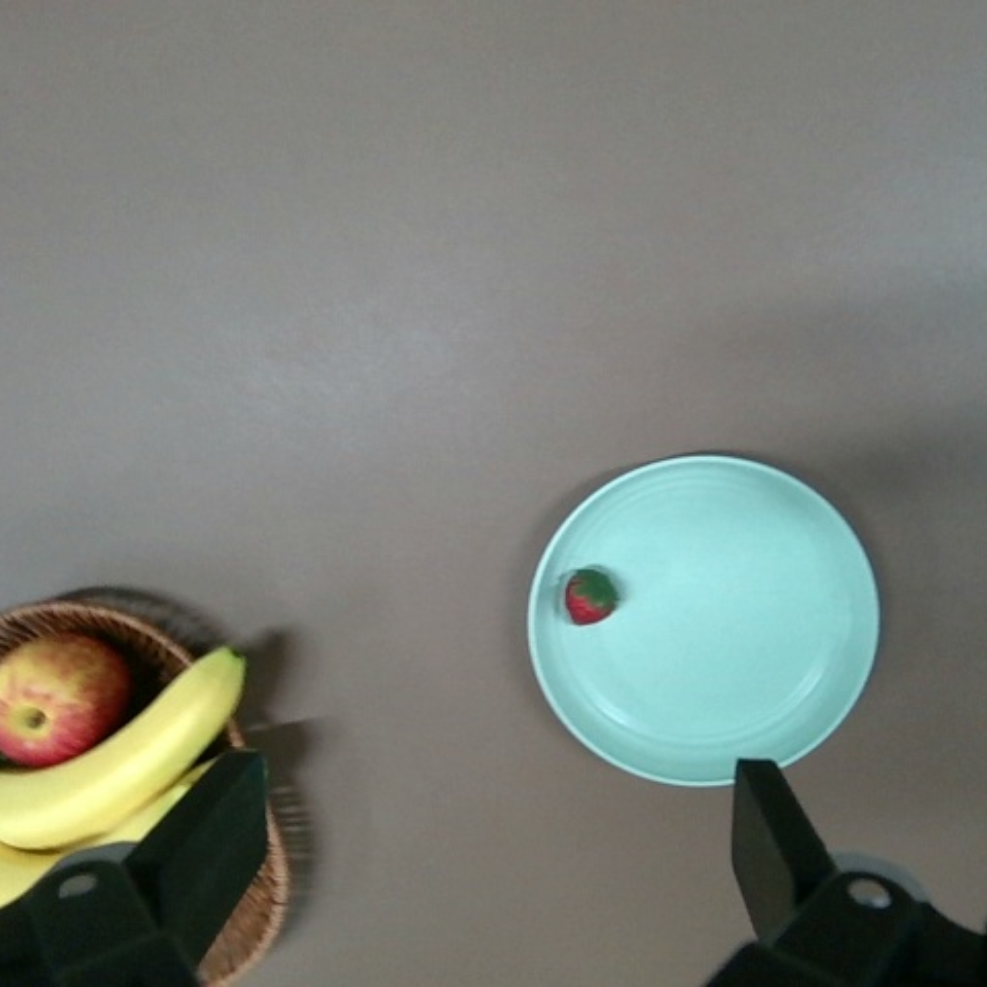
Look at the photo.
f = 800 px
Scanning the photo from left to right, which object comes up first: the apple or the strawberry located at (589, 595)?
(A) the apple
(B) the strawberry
(A) the apple
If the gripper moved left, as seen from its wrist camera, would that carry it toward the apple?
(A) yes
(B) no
(A) yes
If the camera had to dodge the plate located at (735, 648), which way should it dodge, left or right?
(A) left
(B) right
(A) left
